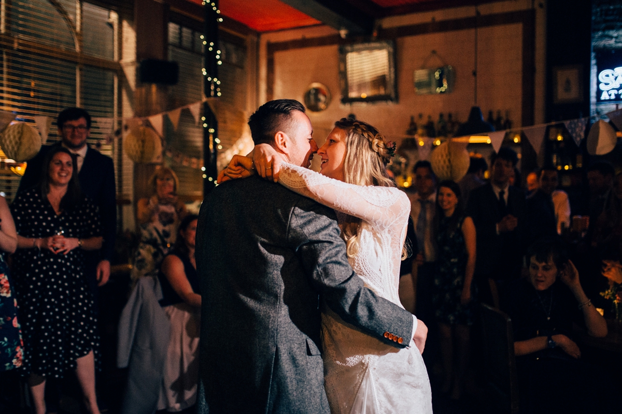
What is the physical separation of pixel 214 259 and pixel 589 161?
19.9 feet

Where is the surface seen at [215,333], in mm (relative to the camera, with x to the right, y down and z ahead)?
(-261, 344, 1382)

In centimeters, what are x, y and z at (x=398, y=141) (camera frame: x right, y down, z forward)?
(110, -82, 637)

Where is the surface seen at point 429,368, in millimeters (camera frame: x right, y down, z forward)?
(992, 1356, 4246)

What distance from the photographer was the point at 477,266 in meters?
4.07

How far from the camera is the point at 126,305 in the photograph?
2.89 m

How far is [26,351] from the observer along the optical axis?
2703mm

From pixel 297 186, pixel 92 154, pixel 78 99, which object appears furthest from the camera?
pixel 78 99

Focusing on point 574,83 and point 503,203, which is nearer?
point 503,203

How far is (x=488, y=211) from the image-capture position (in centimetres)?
412

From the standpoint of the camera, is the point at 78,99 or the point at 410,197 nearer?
the point at 410,197

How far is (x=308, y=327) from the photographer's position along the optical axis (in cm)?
134

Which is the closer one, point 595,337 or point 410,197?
point 595,337

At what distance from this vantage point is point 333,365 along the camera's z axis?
4.65 feet

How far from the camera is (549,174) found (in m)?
4.56

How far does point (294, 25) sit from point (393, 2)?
5.85 feet

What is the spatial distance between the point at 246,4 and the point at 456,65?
3.07 m

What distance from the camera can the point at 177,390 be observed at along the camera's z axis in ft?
9.86

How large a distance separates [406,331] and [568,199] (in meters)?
5.56

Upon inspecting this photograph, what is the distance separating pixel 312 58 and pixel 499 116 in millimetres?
3158

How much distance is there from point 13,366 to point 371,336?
2058 millimetres

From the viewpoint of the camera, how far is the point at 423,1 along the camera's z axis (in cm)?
711

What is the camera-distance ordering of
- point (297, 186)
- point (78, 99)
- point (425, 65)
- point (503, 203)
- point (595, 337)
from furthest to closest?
point (425, 65) > point (78, 99) > point (503, 203) > point (595, 337) > point (297, 186)
